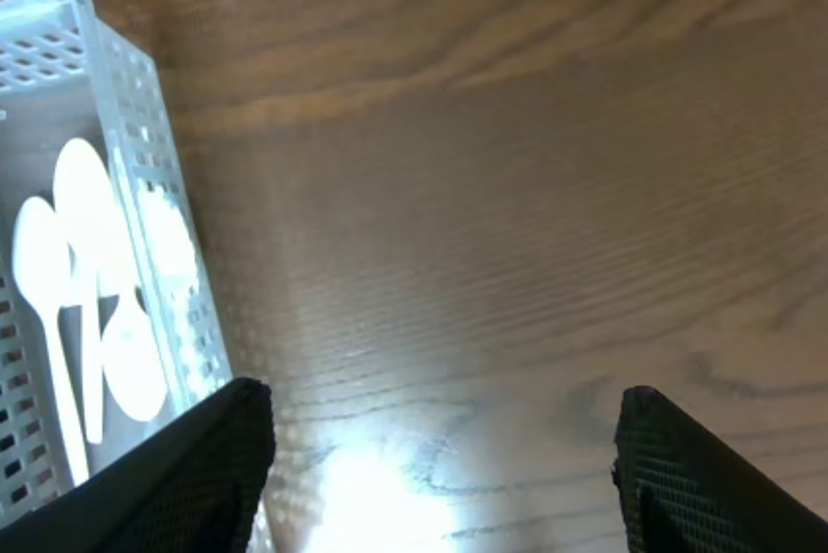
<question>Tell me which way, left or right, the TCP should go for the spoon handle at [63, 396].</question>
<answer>Left</answer>
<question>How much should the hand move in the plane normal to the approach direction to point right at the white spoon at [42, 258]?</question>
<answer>0.221 m left, 0.103 m down</answer>
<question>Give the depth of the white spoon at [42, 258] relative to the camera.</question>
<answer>0.349 m</answer>
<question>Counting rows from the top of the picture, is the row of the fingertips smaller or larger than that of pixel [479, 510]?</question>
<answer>Smaller</answer>
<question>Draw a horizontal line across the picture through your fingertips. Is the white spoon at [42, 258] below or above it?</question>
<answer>Above</answer>
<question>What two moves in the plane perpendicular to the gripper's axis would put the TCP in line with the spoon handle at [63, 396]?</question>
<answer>0.211 m left, 0.175 m down</answer>
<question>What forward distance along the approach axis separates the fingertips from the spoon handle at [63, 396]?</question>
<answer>0.202 m</answer>
